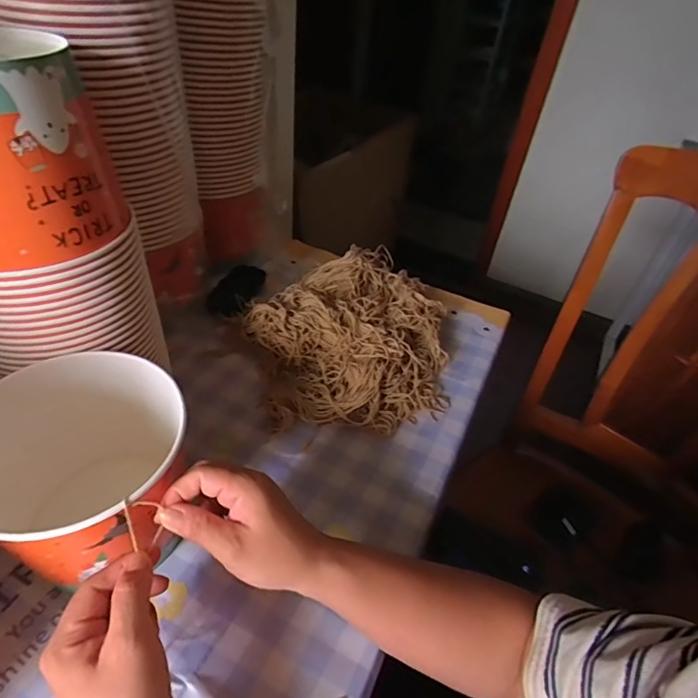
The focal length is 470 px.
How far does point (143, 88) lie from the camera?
0.442 metres

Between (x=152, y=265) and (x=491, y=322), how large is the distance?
1.590 feet

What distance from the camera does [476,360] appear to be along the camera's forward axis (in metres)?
0.658

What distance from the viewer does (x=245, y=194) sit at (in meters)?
0.694

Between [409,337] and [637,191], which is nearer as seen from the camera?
[409,337]

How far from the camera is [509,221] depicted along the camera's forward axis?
184.5cm

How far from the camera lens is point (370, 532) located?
45.3cm

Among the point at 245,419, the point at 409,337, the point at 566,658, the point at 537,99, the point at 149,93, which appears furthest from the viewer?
the point at 537,99

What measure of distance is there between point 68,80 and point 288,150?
776 mm

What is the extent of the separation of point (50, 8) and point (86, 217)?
170 mm

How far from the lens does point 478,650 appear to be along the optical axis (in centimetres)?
35.5

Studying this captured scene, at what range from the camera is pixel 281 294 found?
63.8cm

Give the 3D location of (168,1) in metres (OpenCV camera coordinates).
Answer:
(-0.169, -0.325, 0.444)

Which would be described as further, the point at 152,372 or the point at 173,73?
the point at 173,73

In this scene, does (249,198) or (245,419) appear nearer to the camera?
(245,419)

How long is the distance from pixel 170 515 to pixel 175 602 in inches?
4.54

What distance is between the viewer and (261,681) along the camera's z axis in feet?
1.162

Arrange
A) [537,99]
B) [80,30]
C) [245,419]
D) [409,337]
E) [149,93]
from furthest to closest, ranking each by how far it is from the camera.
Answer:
[537,99]
[409,337]
[245,419]
[149,93]
[80,30]

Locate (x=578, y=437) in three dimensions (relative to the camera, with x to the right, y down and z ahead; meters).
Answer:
(0.436, 0.169, 0.901)

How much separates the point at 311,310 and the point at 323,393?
4.38 inches

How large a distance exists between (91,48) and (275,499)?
0.405 m

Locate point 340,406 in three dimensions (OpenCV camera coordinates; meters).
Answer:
(-0.010, 0.065, 0.529)

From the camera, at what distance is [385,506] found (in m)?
0.467
